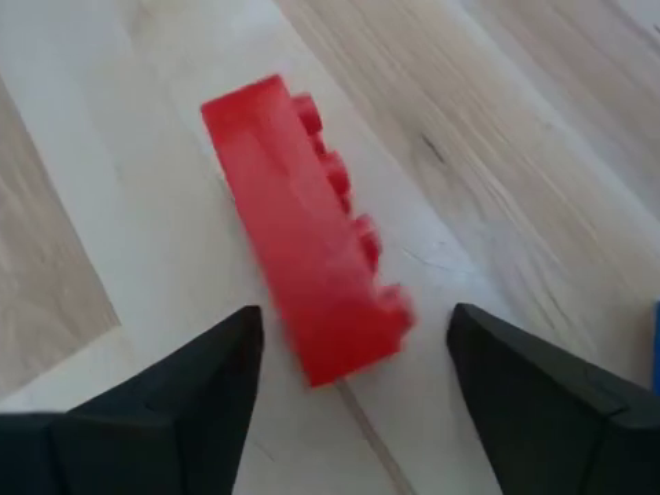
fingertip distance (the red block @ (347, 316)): 2.6 cm
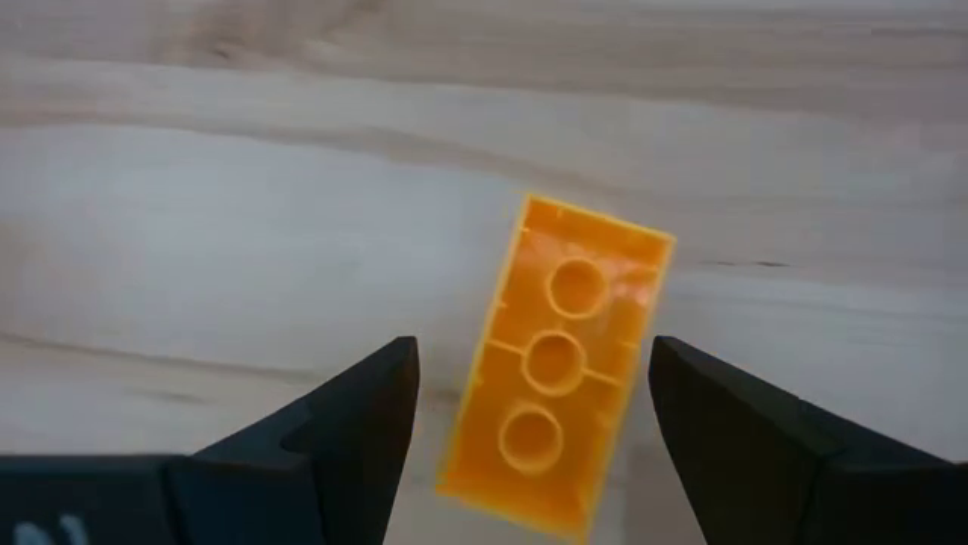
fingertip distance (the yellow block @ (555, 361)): 0.7 cm
